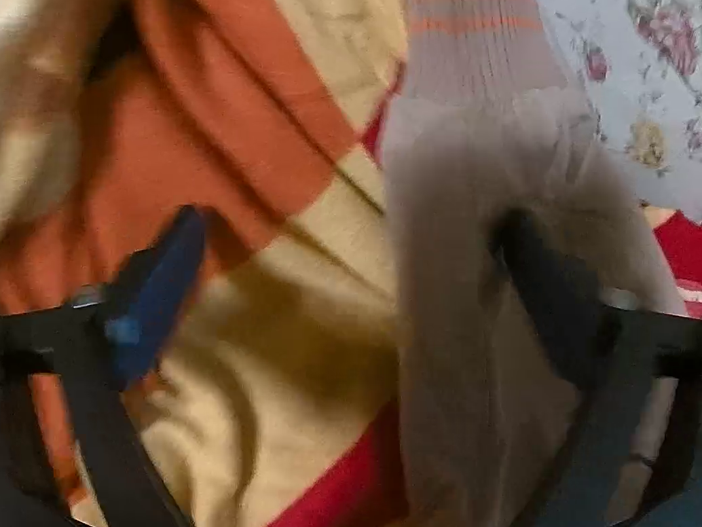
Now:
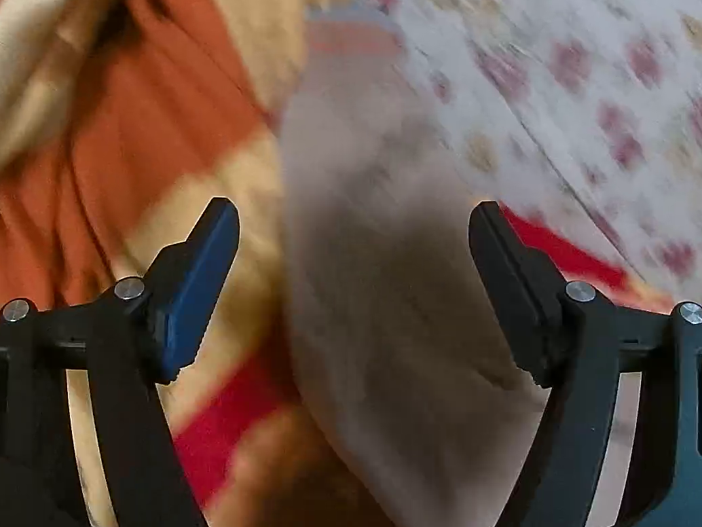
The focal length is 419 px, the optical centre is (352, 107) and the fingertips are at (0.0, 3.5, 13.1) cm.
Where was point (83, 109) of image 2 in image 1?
[95, 155]
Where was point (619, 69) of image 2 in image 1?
out of view
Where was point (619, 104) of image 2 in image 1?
out of view
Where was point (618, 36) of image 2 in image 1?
out of view
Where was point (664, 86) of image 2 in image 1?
out of view
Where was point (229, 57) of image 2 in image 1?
[294, 58]
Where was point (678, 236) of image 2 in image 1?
out of view
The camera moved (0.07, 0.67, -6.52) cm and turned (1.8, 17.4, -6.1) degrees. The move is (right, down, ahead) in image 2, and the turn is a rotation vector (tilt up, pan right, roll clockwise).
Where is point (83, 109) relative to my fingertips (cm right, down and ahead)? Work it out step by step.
In image 1: (95, 155)
Lens distortion: noticeable, but triangulation still works here
With the camera's turn undone = (95, 155) rotated by (-1.8, -17.4, 6.1) degrees = (-136, 141)
Disparity in x = -136 - 83 = -219 px
Pixels from centre = -136 - 352 = -488 px
Depth = (focal length * move right - pixels from centre * move ahead) / disparity = (419 * 0.07 - (-488) * (-6.52)) / (-219) = (29.33 - 3181.76) / (-219) = -3152.43 / (-219) = 14.4 cm
Right of the camera ≈ -10.8 cm
Down from the camera ≈ 0.1 cm
Offset = (right, down, depth) - fingertips = (-10.8, 0.1, 14.4) - (0.0, 3.5, 13.1) = (-10.8, -3.4, 1.3) cm
Is that point where the fingertips would close? no
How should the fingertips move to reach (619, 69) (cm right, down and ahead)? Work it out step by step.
In image 1: out of view, so can't triangulate
Depth by eye ≈ 23.1 cm
Right of the camera ≈ 17.3 cm
Down from the camera ≈ -2.5 cm
Offset = (right, down, depth) - fingertips = (17.3, -2.5, 23.1) - (0.0, 3.5, 13.1) = (17.3, -6.0, 10.0) cm
Is that point where the fingertips would close? no
